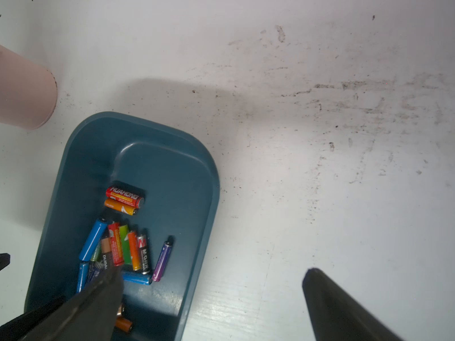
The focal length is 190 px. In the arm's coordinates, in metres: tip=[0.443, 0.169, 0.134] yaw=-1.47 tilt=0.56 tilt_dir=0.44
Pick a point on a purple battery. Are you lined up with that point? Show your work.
Purple battery: at (165, 250)
Spot straight below the gripper: (230, 225)
Gap right in the picture ≈ -0.075 m
Gap up in the picture ≈ -0.030 m
Picture right, in the arm's axes = (cos(yaw), sin(yaw)) = (cos(-1.47), sin(-1.47)) = (0.101, -0.995)
Picture up, in the arm's axes = (-sin(yaw), cos(yaw)) = (0.995, 0.101)
Move = gap right × picture right + gap up × picture up = -0.075 × (0.101, -0.995) + (-0.030) × (0.995, 0.101) = (-0.037, 0.072) m
New position = tip + move = (0.443, 0.169) + (-0.037, 0.072) = (0.406, 0.241) m
Length of the move = √((-0.037)² + 0.072²) = 0.081 m
Lined up (within 0.02 m)? 0.081 ≥ 0.02, so no
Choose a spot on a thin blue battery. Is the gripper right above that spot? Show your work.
Thin blue battery: at (93, 237)
Spot straight below the gripper: (230, 225)
Gap right in the picture ≈ -0.165 m
Gap up in the picture ≈ -0.019 m
Picture right, in the arm's axes = (cos(yaw), sin(yaw)) = (cos(-1.47), sin(-1.47)) = (0.101, -0.995)
Picture up, in the arm's axes = (-sin(yaw), cos(yaw)) = (0.995, 0.101)
Move = gap right × picture right + gap up × picture up = -0.165 × (0.101, -0.995) + (-0.019) × (0.995, 0.101) = (-0.036, 0.162) m
New position = tip + move = (0.443, 0.169) + (-0.036, 0.162) = (0.407, 0.331) m
Length of the move = √((-0.036)² + 0.162²) = 0.166 m
Lined up (within 0.02 m)? 0.166 ≥ 0.02, so no
